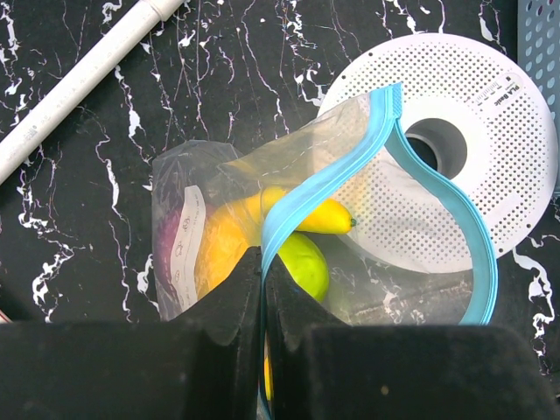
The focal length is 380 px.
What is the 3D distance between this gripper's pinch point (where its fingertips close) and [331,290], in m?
0.176

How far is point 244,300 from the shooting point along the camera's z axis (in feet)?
0.301

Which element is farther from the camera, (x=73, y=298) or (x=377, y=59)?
(x=73, y=298)

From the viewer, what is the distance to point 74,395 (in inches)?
1.14

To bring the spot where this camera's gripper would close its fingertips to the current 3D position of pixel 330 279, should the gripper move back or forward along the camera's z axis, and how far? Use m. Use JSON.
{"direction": "forward", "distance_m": 0.161}

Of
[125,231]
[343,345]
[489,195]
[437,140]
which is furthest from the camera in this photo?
[125,231]

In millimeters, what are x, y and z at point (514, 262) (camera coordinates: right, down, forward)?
(227, 50, 369)

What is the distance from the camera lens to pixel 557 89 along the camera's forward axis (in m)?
0.310

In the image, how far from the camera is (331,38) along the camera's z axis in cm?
38.7

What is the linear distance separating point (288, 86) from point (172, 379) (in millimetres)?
379

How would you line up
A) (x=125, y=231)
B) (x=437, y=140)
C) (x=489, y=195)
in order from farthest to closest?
1. (x=125, y=231)
2. (x=437, y=140)
3. (x=489, y=195)

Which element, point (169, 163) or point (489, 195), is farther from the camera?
point (169, 163)

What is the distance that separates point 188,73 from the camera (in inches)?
15.18

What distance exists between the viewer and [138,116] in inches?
15.05

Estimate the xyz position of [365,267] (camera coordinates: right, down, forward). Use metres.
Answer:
(0.069, 0.047, 0.309)

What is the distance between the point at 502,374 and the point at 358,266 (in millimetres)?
284

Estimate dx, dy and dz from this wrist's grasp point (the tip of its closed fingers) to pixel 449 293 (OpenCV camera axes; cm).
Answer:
(14.3, 4.8, 15.6)

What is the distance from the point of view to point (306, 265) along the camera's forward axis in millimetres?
277

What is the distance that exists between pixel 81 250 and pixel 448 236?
34.1cm

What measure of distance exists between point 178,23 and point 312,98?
0.162 m

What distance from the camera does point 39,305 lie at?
1.207 ft

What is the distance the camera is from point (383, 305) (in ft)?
1.020

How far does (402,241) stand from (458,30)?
0.781ft

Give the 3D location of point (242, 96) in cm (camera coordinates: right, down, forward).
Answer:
(-3.8, -11.5, 38.3)

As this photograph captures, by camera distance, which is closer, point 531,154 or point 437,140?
point 531,154

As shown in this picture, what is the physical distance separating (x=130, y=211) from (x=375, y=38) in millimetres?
304

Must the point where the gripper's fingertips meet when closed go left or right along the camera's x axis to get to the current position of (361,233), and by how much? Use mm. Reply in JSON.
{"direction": "right", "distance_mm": 73}
